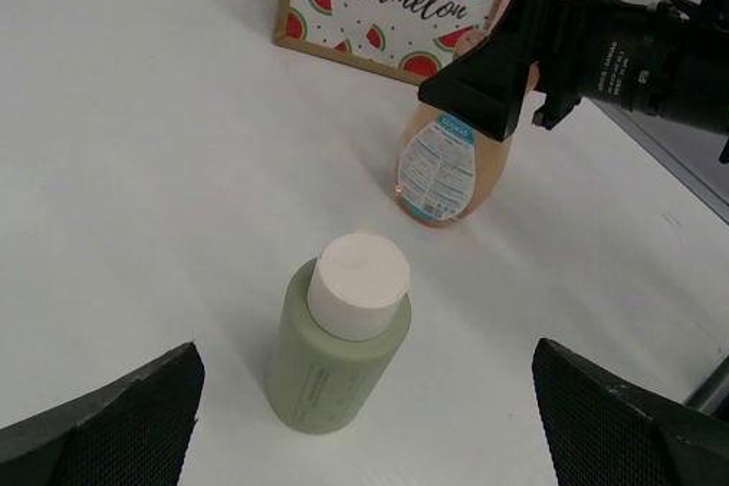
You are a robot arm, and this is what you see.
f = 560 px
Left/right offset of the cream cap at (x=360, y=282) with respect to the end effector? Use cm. left by 0.4
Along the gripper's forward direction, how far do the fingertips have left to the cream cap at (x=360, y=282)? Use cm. 8.1
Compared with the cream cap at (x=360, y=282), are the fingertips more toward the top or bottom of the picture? bottom
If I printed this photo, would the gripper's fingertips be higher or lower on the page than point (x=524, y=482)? higher
